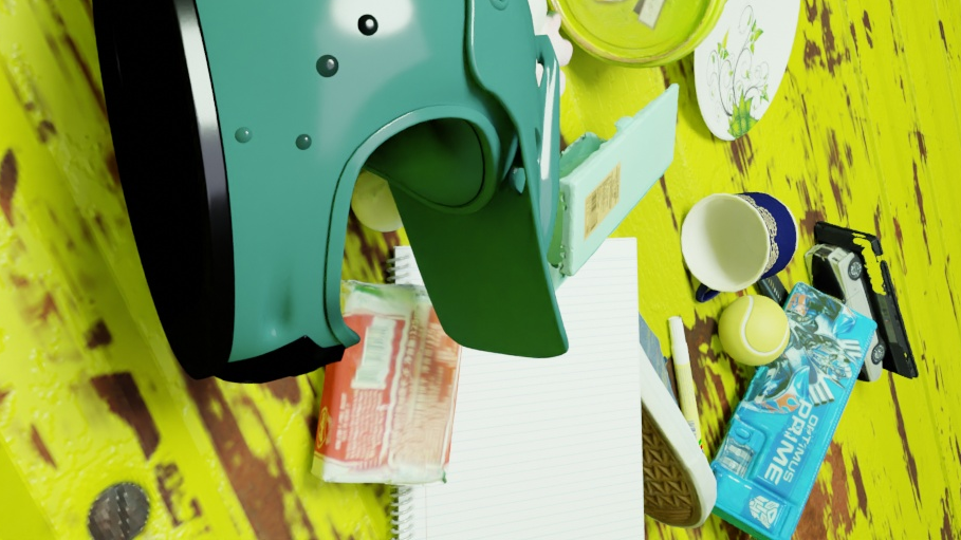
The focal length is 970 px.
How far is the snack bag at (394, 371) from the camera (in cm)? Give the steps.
Opposite edges: (401, 285), (378, 484)
Actual size across the line of sight ~ 11.7 cm
Apparent size = sqrt((401 - 378)**2 + (484 - 285)**2) = 200 px
Distance = focal length * actual size / apparent size = 970 * 11.7 / 200 = 56.7 cm
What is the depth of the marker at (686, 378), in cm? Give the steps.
Opposite edges: (676, 315), (695, 437)
Actual size across the line of sight ~ 10.8 cm
Apparent size = sqrt((695 - 676)**2 + (437 - 315)**2) = 123 px
Distance = focal length * actual size / apparent size = 970 * 10.8 / 123 = 85.2 cm
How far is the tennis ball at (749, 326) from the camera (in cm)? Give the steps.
Opposite edges: (718, 331), (790, 331)
Actual size across the line of sight ~ 6.7 cm
Apparent size = 790 - 718 = 72 px
Distance = focal length * actual size / apparent size = 970 * 6.7 / 72 = 90.3 cm
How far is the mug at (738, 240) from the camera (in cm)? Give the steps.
Opposite edges: (680, 241), (798, 241)
Actual size across the line of sight ~ 10.7 cm
Apparent size = 798 - 680 = 118 px
Distance = focal length * actual size / apparent size = 970 * 10.7 / 118 = 88.0 cm
